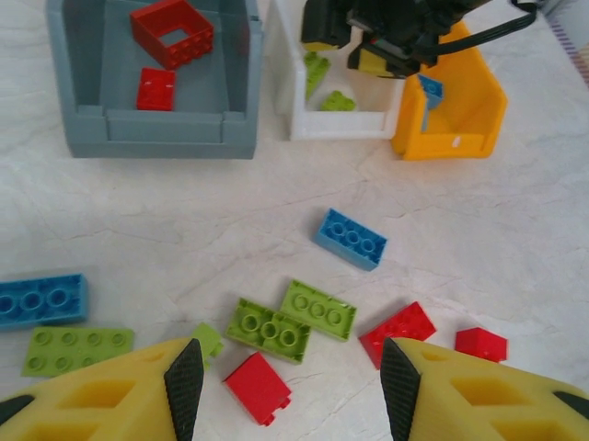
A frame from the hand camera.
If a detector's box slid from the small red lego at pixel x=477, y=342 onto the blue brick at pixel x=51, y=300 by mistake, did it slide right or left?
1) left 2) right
1) left
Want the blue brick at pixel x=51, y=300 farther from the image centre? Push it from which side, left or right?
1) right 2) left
1) right
